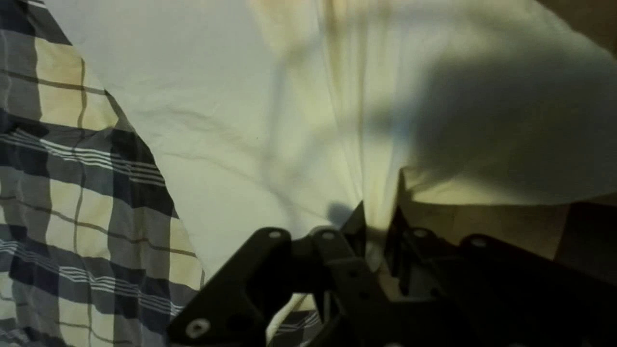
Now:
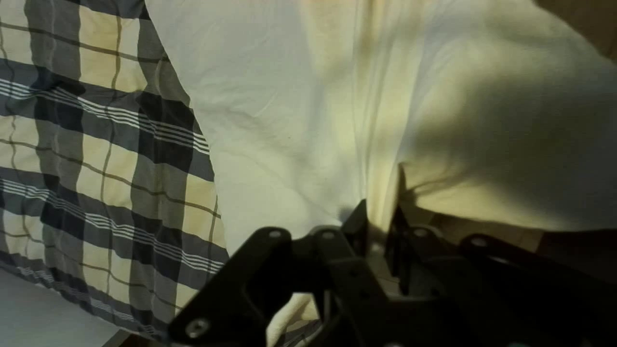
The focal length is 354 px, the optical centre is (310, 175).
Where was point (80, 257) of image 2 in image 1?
[56, 314]
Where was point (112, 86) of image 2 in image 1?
[78, 124]
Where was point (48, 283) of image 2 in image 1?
[23, 343]
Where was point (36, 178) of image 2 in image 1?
[2, 230]
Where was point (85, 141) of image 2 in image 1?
[52, 187]
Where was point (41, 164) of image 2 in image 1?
[5, 215]
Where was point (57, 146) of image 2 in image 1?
[21, 194]
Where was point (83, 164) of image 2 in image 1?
[52, 212]
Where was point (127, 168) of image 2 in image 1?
[101, 215]
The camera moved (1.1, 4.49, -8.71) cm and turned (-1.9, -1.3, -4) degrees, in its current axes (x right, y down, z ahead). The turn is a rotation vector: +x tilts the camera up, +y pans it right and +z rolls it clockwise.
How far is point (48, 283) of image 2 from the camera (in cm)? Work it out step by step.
Match in image 1: (23, 343)
Lens distortion: small
Without the rotation = (23, 343) rotated by (1.9, 1.3, 4) degrees = (30, 307)
Disparity in y = 307 − 283 = 24 px
Pixels from centre = 307 − 175 = 132 px
Depth = (focal length × move down − pixels from centre × move ahead) / disparity = (354 × 4.49 − 132 × (-8.71)) / 24 = (1589.46 − (-1149.72)) / 24 = 2739.18 / 24 = 114.1 cm
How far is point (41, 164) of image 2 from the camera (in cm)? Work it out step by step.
Match in image 1: (5, 215)
Lens distortion: small
Without the rotation = (5, 215) rotated by (1.9, 1.3, 4) degrees = (18, 182)
Disparity in x = 18 − 41 = -23 px
Pixels from centre = 18 − 310 = -292 px
Depth = (focal length × move right − pixels from centre × move ahead) / disparity = (354 × 1.1 − (-292) × (-8.71)) / (-23) = (389.4 − 2543.32) / (-23) = -2153.92 / (-23) = 93.6 cm
